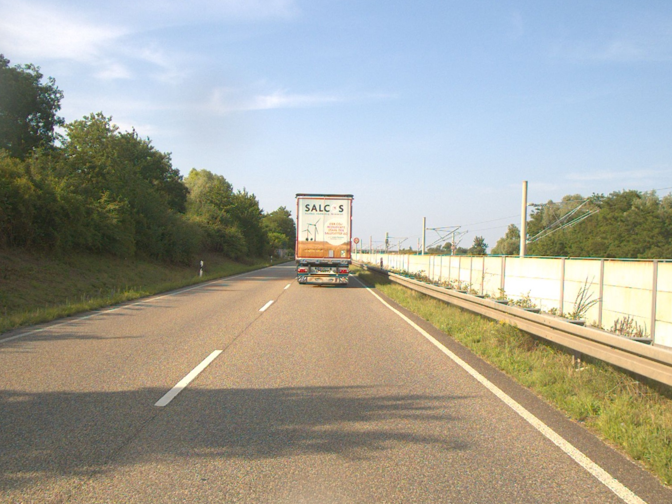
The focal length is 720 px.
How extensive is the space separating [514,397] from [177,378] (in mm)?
4060

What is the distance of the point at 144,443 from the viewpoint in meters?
5.86

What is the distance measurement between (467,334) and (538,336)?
162cm

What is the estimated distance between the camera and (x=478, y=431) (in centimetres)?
648

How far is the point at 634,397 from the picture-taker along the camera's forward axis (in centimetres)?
744

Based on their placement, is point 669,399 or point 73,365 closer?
point 669,399

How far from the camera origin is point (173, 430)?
6.35 metres

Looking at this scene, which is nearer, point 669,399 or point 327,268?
point 669,399

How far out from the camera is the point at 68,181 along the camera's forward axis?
3602 centimetres

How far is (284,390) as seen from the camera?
8.28 meters

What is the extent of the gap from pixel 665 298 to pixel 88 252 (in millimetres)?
25359

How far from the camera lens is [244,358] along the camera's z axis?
10.7 metres

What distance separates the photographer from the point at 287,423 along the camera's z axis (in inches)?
262

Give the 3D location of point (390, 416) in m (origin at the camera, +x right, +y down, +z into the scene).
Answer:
(0.53, 1.52, 7.00)

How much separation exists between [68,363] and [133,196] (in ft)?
122

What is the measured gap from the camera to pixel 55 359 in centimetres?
1026

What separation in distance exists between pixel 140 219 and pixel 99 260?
7.08m

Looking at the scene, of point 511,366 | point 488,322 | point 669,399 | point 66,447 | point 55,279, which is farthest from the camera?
point 55,279

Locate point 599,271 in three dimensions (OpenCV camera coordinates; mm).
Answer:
(11587, 831, 31607)

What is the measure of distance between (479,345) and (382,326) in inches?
164

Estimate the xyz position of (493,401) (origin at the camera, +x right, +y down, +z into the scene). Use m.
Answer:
(1.70, 1.54, 7.76)

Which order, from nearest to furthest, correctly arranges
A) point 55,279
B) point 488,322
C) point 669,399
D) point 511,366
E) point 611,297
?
point 669,399 < point 511,366 < point 488,322 < point 55,279 < point 611,297

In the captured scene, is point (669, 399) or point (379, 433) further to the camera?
point (669, 399)
